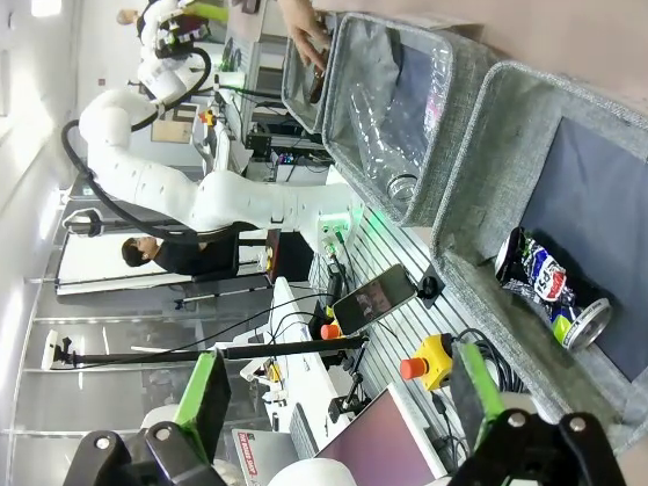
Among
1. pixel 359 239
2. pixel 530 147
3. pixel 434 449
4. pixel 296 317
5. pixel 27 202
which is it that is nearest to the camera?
pixel 530 147

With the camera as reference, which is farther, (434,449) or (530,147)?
(434,449)

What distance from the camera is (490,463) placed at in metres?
0.08

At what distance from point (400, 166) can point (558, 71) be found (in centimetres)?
29.3

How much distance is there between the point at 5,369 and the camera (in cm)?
253.9

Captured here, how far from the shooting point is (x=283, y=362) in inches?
50.82

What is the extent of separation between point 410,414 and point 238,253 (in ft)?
9.10

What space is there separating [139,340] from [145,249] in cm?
82.5

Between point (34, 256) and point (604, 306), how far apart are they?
4461 mm

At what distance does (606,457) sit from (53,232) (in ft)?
16.39

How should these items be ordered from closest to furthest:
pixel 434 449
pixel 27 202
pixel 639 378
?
pixel 639 378
pixel 434 449
pixel 27 202

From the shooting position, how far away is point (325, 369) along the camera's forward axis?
104.7cm

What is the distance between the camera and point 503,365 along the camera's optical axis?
0.58m

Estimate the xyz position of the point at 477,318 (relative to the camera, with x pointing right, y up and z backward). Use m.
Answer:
(0.144, -0.071, -0.373)

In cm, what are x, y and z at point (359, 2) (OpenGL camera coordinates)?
(7.0, 47.3, -73.3)

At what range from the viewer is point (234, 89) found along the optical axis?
7.109 ft

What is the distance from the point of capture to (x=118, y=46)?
4.12 m

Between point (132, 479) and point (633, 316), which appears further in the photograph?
point (633, 316)

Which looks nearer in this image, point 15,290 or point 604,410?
point 604,410

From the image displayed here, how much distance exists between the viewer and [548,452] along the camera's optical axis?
0.09 m

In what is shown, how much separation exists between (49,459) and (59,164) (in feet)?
11.02

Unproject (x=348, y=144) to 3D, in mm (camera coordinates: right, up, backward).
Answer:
(40, 165, -688)

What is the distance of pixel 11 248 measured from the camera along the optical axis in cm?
295.7
